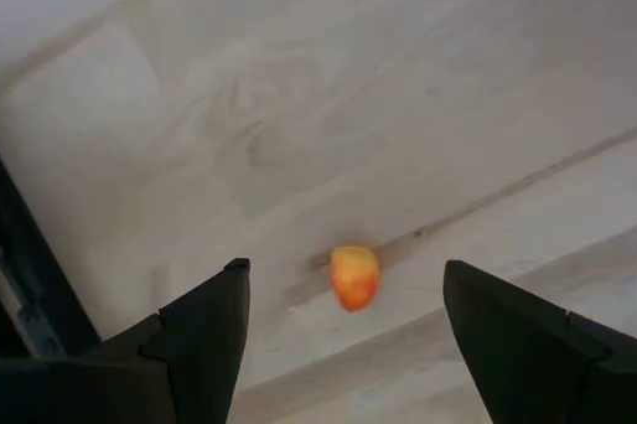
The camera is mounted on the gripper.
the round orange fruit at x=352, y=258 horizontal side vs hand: right
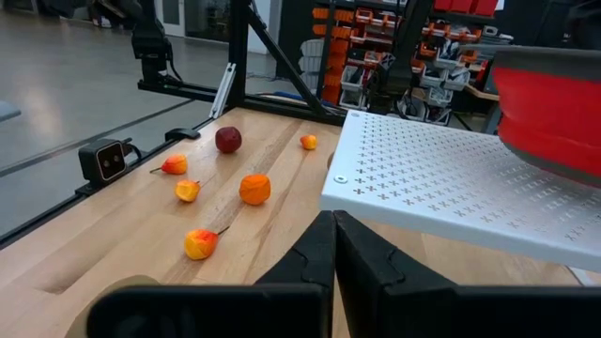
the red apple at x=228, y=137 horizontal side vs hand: left
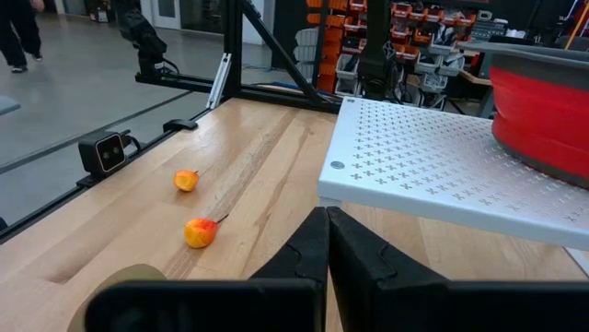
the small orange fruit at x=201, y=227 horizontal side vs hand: left
